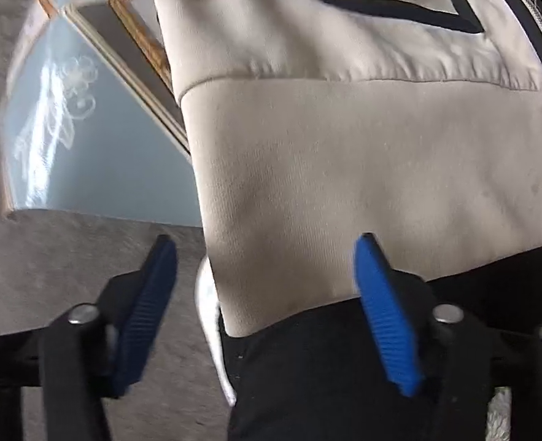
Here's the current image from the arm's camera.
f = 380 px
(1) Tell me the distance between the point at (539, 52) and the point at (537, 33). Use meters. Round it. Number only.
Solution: 0.02
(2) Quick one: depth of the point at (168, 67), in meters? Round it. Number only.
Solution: 0.15
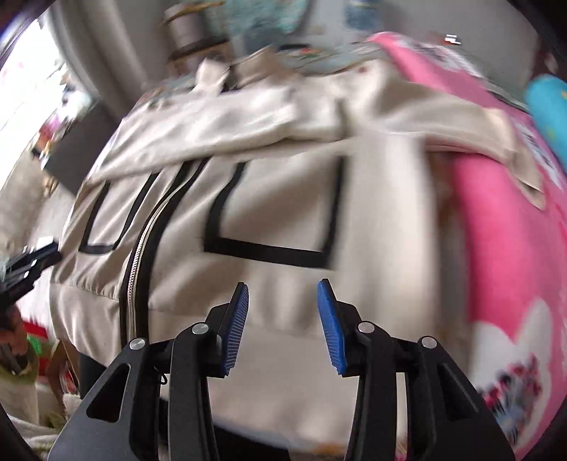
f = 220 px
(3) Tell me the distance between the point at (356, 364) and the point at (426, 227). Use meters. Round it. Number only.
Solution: 0.13
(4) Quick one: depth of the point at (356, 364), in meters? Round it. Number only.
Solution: 0.06
